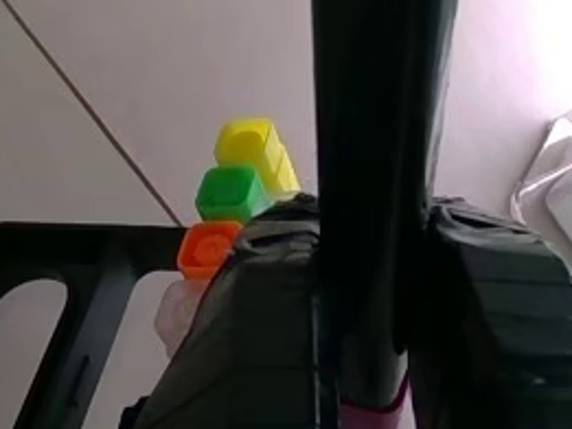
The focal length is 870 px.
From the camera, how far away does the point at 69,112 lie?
23.0 cm

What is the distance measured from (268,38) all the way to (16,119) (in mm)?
111

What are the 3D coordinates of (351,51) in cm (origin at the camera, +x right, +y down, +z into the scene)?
(0.5, -1.2, 6.4)

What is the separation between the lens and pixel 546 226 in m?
0.380

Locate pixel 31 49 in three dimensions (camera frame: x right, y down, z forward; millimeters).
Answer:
(-69, -45, 230)

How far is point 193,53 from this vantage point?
10.72 inches

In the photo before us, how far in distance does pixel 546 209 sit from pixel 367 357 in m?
0.310

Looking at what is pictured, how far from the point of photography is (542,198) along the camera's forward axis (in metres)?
0.378

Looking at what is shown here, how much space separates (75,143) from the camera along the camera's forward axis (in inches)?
8.94

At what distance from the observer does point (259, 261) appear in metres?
0.078

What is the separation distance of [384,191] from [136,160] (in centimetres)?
17.4

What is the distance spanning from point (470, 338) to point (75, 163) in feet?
0.557

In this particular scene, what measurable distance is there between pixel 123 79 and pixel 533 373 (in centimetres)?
20.1

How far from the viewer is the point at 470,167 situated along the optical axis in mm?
368

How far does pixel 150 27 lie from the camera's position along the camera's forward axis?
10.39 inches

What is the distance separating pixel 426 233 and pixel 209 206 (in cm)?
7.0

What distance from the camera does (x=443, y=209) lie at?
0.088 m

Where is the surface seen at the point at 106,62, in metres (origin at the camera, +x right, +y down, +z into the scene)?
(-0.052, -0.044, 0.246)
